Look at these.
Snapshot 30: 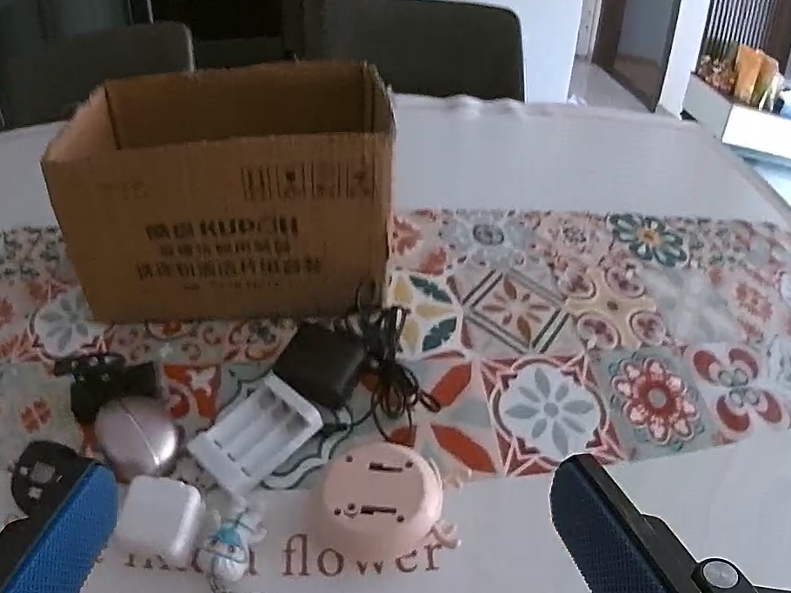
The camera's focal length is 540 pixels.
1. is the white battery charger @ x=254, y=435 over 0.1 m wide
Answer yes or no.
No
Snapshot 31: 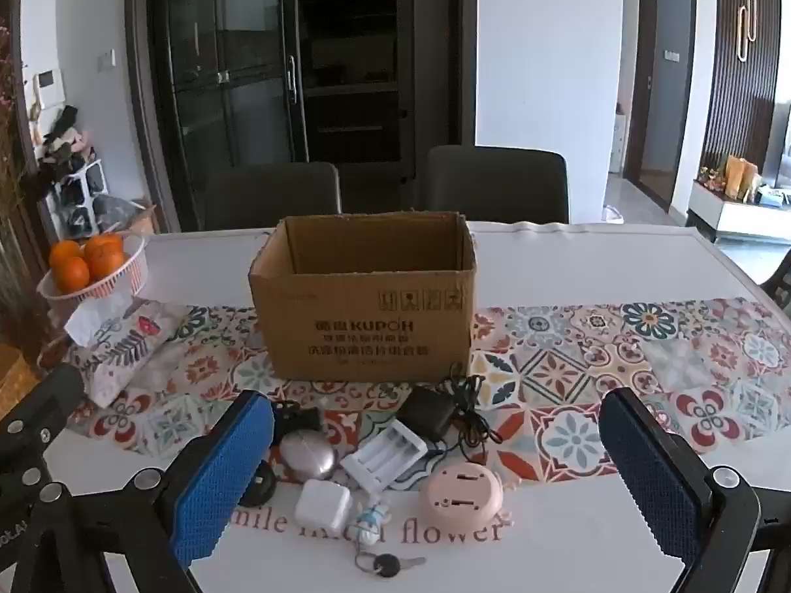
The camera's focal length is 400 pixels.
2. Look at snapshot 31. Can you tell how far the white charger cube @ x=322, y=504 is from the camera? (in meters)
0.296 m.
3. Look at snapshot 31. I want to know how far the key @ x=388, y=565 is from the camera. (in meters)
It's about 0.270 m away.
